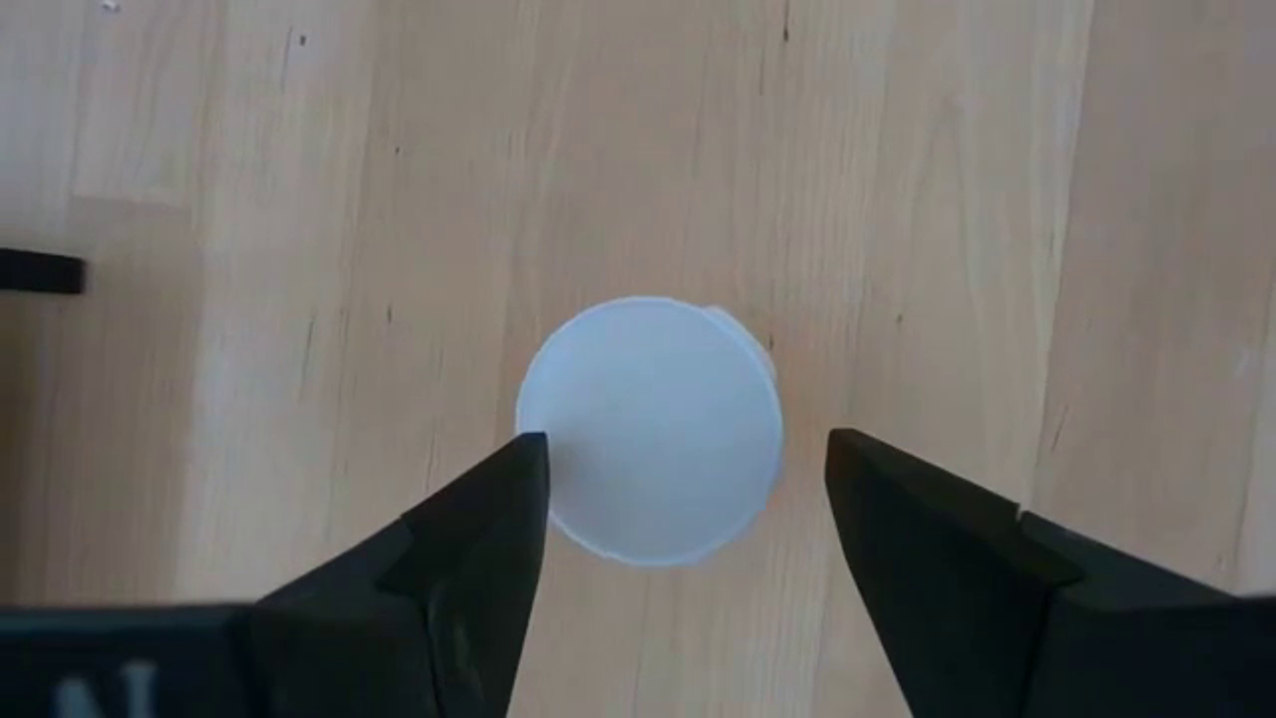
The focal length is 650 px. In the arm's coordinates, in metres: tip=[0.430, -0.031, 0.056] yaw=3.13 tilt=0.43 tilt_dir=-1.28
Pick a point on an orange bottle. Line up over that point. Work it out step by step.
Orange bottle: pixel (652, 431)
Where the gripper would land: (700, 467)
Error right in the picture ≈ -0.007 m
Error up in the picture ≈ 0.007 m
Picture right, in the arm's axes = (cos(yaw), sin(yaw)) = (cos(3.13), sin(3.13)) = (-1.000, 0.012)
Picture up, in the arm's axes = (-sin(yaw), cos(yaw)) = (-0.012, -1.000)
Move = error right × picture right + error up × picture up = -0.007 × (-1.000, 0.012) + 0.007 × (-0.012, -1.000) = (0.007, -0.007) m
Target = tip + move = (0.430, -0.031) + (0.007, -0.007) = (0.437, -0.038) m
Distance to move = √(0.007² + (-0.007)²) = 0.010 m
Lined up to begin with (within 0.02 m)? 0.010 < 0.02, so yes
